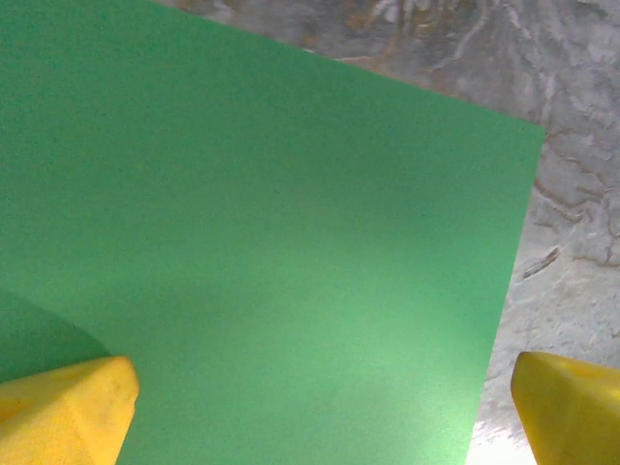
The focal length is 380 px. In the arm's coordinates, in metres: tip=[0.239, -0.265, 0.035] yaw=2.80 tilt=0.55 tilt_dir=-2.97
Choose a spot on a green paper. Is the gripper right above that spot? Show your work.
Green paper: at (239, 212)
Spot straight below the gripper: (286, 341)
Gap right in the image ≈ -0.013 m
Gap up in the image ≈ 0.039 m
Image right, in the arm's axes = (cos(yaw), sin(yaw)) = (cos(2.80), sin(2.80)) = (-0.942, 0.335)
Image up, in the arm's axes = (-sin(yaw), cos(yaw)) = (-0.335, -0.942)
Move = gap right × image right + gap up × image up = -0.013 × (-0.942, 0.335) + 0.039 × (-0.335, -0.942) = (-0.001, -0.041) m
New position = tip + move = (0.239, -0.265) + (-0.001, -0.041) = (0.238, -0.306) m
Length of the move = √((-0.001)² + (-0.041)²) = 0.041 m
Lined up (within 0.02 m)? 0.041 ≥ 0.02, so no
